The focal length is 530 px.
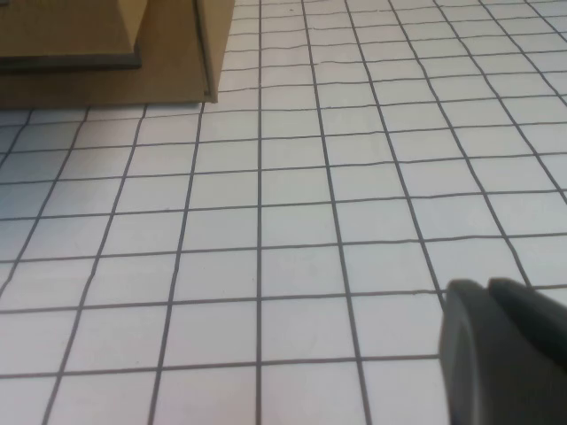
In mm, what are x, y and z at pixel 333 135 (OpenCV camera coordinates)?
(43, -66, 396)

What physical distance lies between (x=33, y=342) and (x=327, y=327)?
0.479ft

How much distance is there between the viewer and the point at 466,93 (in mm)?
435

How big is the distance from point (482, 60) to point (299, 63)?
0.161 meters

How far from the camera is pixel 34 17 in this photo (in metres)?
0.349

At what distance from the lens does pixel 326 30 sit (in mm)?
537

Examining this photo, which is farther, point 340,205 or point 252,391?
point 340,205

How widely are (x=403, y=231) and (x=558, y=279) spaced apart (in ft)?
0.276

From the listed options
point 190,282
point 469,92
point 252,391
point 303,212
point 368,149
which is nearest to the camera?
point 252,391

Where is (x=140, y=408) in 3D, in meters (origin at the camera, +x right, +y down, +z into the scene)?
(-0.060, 0.082, 0.238)

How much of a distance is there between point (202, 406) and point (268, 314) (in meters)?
0.058

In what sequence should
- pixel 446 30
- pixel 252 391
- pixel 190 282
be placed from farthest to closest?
1. pixel 446 30
2. pixel 190 282
3. pixel 252 391

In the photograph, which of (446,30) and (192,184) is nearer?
(192,184)

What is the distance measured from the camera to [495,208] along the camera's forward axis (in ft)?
1.081

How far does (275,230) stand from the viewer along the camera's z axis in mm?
321

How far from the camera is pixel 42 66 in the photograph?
41.9 cm

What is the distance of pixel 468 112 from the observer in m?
0.412

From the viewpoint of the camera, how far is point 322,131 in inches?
15.78

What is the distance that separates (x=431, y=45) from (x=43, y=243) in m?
0.381

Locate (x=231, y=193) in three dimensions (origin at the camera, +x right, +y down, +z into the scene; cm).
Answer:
(-2.9, -2.0, 34.9)

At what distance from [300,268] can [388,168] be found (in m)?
0.111

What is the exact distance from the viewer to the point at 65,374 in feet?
0.828

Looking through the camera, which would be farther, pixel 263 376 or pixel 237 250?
pixel 237 250
